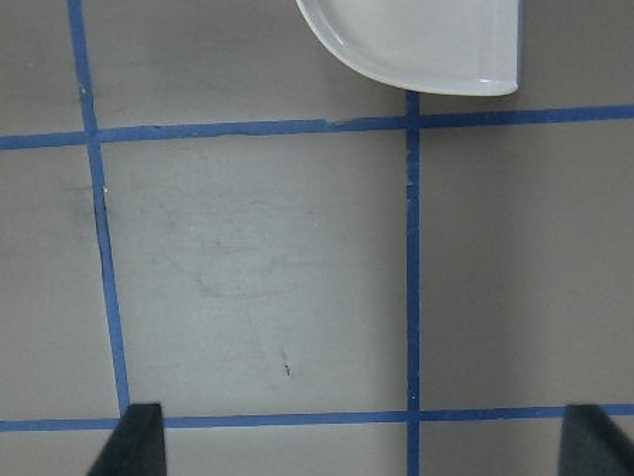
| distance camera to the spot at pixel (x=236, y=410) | 0.510 meters |
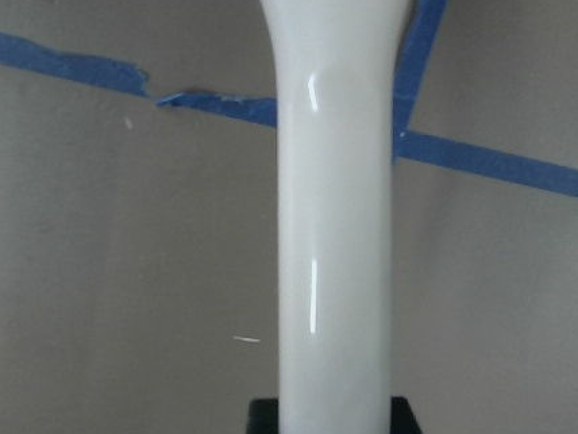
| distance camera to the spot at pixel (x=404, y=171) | 0.218 meters |
